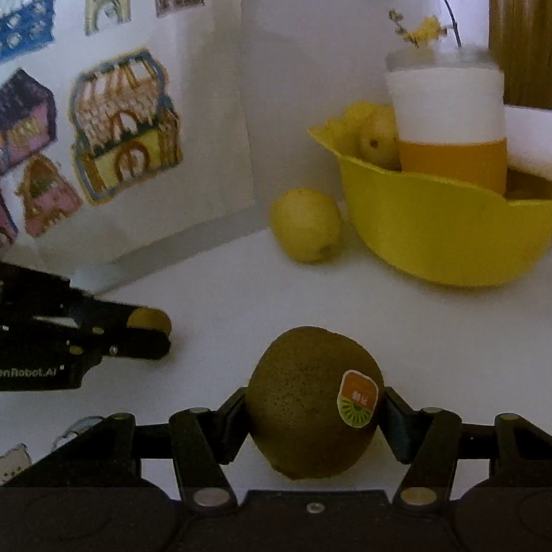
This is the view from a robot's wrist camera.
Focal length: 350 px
(1) If we cropped this photo down to only its right half, would the white-and-orange cup still be in it?
Solution: Yes.
(2) Someone sharing the camera's viewpoint is told to glance toward the white-and-orange cup. With 12 o'clock straight ahead, should they glance nearer 3 o'clock or 9 o'clock?
Solution: 3 o'clock.
(3) In a nearest-first ordering of the kiwi and the lone lemon by distance from the camera, would placing the lone lemon first be correct or wrong?
Solution: Wrong.
(4) With +z pointing forward from the camera, does the lone lemon have the lesser z coordinate compared with the kiwi?
Solution: No.
